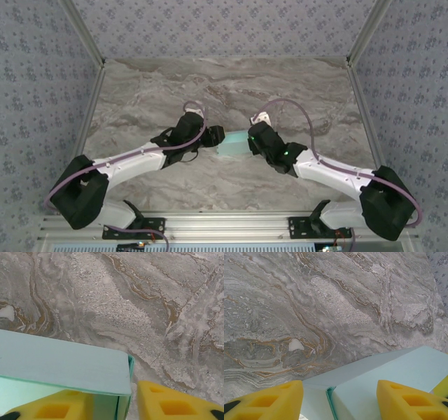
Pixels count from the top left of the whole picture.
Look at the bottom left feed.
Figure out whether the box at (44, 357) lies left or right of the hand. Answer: left
